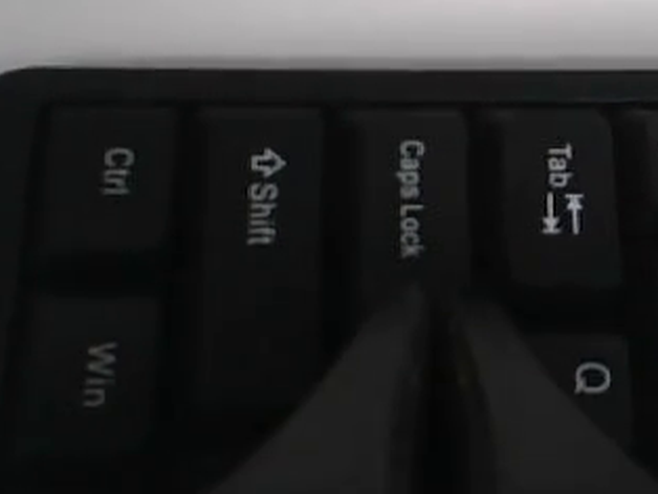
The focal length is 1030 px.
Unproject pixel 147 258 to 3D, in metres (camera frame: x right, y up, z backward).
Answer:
(-0.022, -0.001, -0.132)

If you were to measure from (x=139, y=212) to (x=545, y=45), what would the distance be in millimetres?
68

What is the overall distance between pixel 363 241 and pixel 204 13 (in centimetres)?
5.0

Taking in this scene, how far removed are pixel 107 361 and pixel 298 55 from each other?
5.4cm

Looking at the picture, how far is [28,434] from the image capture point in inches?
5.05

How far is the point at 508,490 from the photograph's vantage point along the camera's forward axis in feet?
0.245

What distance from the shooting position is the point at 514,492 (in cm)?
7.4

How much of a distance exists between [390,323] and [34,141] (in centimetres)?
5.9

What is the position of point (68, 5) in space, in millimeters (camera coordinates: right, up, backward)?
(-39, 37, -157)

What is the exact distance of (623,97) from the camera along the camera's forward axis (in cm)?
13.6

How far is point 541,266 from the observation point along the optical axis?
0.128m

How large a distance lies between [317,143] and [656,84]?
0.047m

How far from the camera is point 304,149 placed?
0.133m

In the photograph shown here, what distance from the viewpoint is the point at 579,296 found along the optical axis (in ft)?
0.420

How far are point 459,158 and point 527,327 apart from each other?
0.91 inches

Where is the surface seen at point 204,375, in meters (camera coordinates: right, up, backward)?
(-0.015, -0.015, -0.128)

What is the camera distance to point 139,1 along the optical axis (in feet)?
0.516

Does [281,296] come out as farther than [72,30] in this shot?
No

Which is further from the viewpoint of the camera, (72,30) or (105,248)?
(72,30)

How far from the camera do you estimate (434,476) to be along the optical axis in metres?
0.111
